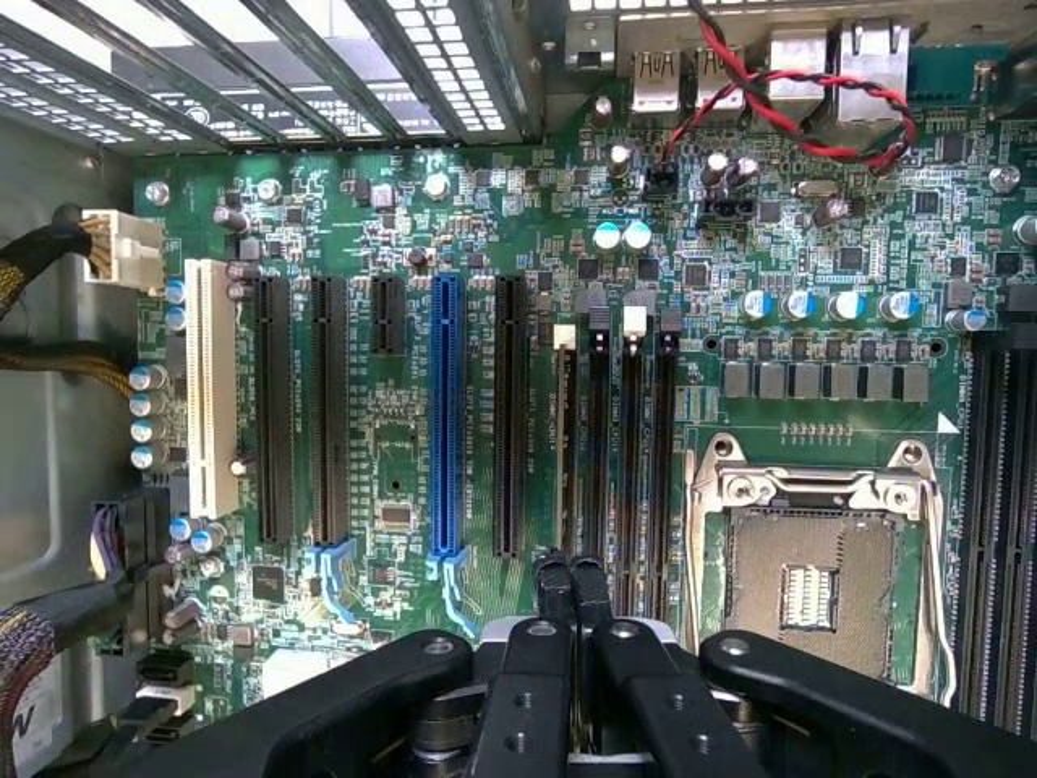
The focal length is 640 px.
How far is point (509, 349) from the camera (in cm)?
20.3
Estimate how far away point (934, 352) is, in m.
0.19
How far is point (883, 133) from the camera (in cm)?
17.5
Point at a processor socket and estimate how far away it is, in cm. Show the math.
Position in the image: (810, 574)
Edges: (726, 583), (890, 595)
Size in pixels = √((890 − 726)² + (595 − 583)²) = 164 px
True size ≈ 5.0 cm
Distance from the camera = focal length × true size / size in pixels = 640 × 5.0 / 164 = 19.5 cm
